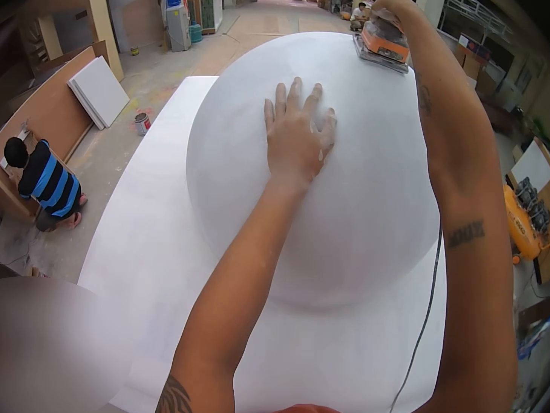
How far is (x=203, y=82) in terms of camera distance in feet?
3.79

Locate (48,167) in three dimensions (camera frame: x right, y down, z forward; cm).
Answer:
(-159.4, -24.6, 101.9)

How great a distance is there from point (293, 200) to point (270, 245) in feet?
0.24

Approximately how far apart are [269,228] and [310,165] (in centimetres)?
11.2

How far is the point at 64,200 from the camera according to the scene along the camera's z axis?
1204 millimetres

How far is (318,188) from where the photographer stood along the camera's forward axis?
0.36m

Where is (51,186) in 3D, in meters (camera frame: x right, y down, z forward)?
(-1.638, -0.113, 1.098)

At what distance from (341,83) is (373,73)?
0.08 m

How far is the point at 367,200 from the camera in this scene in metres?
0.35

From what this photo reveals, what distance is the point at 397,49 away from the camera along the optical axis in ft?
1.05

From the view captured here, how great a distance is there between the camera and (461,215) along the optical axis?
148mm

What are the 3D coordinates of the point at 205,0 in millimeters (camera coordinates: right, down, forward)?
(-1454, -4483, 3387)

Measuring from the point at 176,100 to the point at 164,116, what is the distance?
0.516 feet

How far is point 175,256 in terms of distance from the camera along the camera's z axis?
0.56m

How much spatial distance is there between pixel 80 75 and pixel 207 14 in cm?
343.2

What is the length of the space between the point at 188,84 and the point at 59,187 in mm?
1218

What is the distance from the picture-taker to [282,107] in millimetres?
340

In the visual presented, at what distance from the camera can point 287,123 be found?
32.3cm
